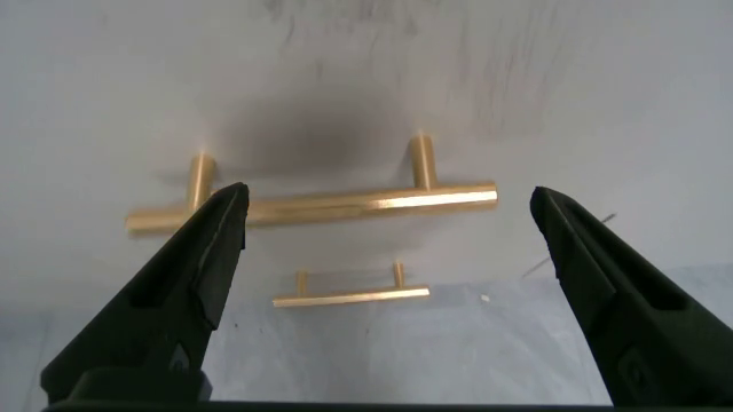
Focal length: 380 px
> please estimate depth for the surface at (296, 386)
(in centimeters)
Approximately 49.8 cm.
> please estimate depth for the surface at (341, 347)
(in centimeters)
Approximately 51.2 cm.
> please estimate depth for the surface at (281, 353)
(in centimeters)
Approximately 51.4 cm.
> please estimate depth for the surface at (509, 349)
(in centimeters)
Approximately 50.0 cm.
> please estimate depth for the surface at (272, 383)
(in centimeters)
Approximately 50.1 cm.
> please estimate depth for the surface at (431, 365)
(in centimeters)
Approximately 49.8 cm.
